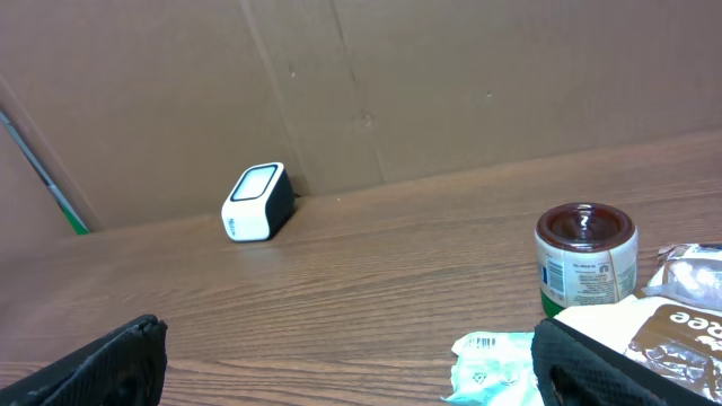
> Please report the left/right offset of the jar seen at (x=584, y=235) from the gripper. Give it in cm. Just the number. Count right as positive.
16.5
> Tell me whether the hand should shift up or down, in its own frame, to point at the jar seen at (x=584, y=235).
down
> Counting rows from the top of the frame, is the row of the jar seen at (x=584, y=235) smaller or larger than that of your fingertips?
smaller
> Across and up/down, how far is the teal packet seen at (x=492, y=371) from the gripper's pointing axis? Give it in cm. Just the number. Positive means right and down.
8.9, 13.3
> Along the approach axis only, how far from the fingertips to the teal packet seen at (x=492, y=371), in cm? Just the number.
10.3
